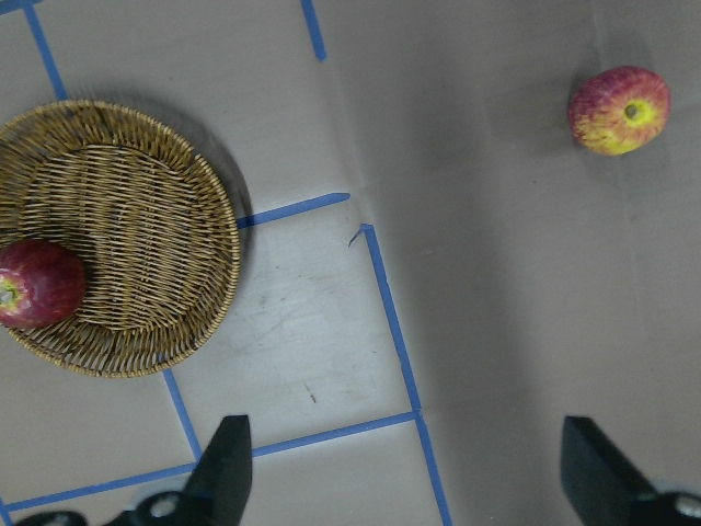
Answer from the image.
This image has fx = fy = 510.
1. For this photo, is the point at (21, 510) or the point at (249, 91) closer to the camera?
the point at (249, 91)
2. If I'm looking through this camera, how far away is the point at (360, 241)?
19.0 inches
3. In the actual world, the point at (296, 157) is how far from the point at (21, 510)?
19.1 inches
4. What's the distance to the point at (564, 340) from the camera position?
19.7 inches
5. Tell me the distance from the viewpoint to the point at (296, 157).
18.4 inches
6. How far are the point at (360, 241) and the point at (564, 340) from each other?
8.8 inches
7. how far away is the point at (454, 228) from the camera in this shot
18.9 inches
